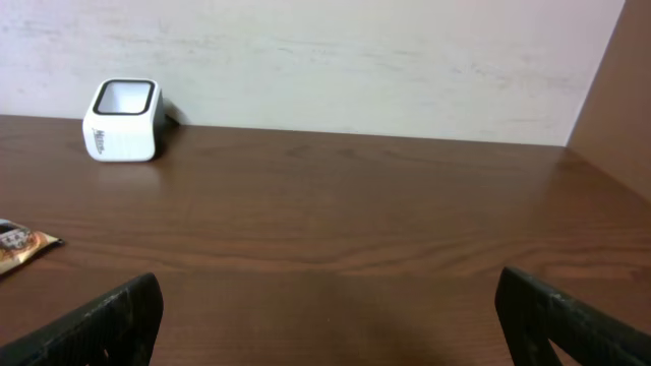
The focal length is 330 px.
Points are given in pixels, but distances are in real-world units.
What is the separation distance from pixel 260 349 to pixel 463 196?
13.47 inches

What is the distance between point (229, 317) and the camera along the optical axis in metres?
0.270

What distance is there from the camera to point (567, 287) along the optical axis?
328 mm

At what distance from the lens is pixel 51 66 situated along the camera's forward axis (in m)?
0.536

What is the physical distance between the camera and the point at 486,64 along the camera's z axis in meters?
0.575

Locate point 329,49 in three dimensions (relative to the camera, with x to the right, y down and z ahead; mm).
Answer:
(11, -220, 547)

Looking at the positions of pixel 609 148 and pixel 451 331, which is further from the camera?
pixel 609 148

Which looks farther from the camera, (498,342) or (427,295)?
(427,295)

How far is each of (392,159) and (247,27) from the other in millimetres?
315

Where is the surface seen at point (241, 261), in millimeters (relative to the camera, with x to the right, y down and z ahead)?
(-80, 79, 325)

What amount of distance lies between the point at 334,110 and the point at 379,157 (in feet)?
0.416

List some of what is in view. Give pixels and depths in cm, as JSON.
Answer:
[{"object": "snack bag", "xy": [20, 246], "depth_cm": 28.9}, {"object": "scanner", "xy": [125, 119], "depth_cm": 44.8}]

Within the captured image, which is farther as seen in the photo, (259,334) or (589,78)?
(589,78)

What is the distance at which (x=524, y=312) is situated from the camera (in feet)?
0.271

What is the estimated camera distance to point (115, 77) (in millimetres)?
551

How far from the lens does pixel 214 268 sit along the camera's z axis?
1.028 feet

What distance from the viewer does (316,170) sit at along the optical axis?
0.494 m

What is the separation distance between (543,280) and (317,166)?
1.036ft
